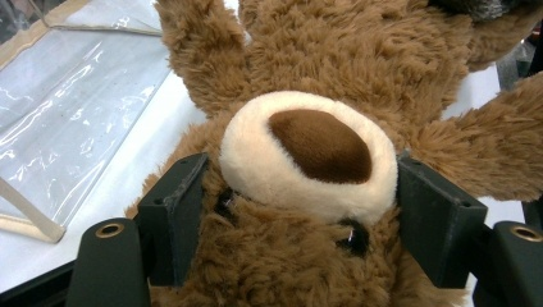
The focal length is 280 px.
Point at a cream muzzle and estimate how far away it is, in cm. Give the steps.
Position in the image: (263, 173)
Endpoints: (226, 132), (396, 178)
Size in pixels = √((396 − 226)² + (178 − 132)²) = 176 px
True size ≈ 5.6 cm
Depth = focal length × true size ÷ size in pixels = 280 × 5.6 ÷ 176 = 8.9 cm
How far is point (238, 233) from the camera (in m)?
0.08
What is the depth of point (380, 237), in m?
0.08
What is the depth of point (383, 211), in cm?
8.5
